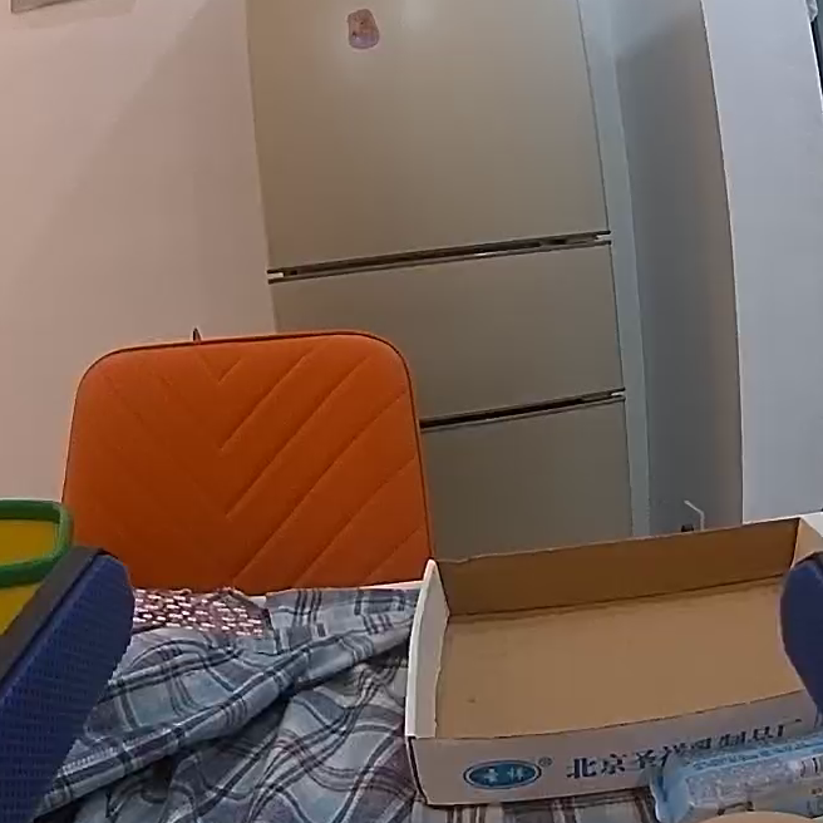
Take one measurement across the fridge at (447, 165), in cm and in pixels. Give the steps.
Real size ≈ 51.2 cm
Edge pixels: (261, 185), (597, 149)
Size in pixels = √((597 − 261)² + (185 − 149)²) = 338 px
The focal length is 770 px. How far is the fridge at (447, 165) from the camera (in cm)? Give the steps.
Depth = focal length × real size ÷ size in pixels = 770 × 51.2 ÷ 338 = 116.6 cm
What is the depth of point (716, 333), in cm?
137.6
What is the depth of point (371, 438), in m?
0.618
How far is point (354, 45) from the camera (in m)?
1.094
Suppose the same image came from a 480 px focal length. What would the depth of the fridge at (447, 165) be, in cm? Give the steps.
Depth = focal length × real size ÷ size in pixels = 480 × 51.2 ÷ 338 = 72.7 cm
